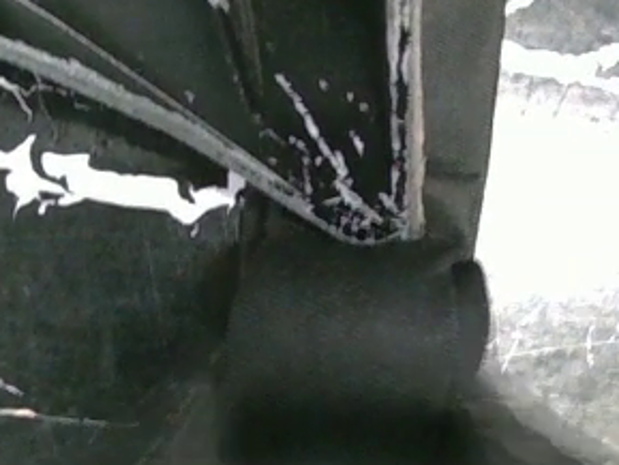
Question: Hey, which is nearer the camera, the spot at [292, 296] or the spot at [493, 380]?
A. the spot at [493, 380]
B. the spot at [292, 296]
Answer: B. the spot at [292, 296]

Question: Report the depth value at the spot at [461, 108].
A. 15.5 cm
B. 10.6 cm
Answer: A. 15.5 cm

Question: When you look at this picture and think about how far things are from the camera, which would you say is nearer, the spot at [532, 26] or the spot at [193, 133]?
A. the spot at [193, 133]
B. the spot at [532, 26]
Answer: A. the spot at [193, 133]

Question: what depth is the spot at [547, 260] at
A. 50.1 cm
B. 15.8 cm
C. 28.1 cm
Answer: B. 15.8 cm

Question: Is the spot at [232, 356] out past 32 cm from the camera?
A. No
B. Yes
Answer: A. No

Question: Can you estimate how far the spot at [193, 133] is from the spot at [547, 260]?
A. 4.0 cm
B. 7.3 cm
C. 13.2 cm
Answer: B. 7.3 cm

